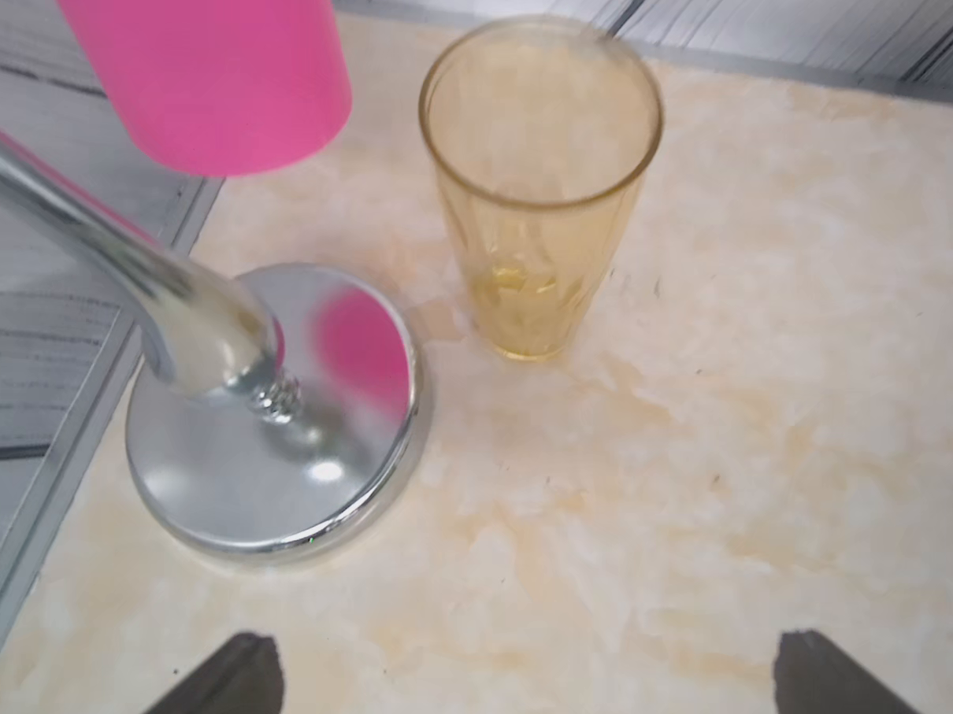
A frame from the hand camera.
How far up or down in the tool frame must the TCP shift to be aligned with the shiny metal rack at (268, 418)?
down by 0.048 m
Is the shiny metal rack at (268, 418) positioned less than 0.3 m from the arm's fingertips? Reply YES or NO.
YES
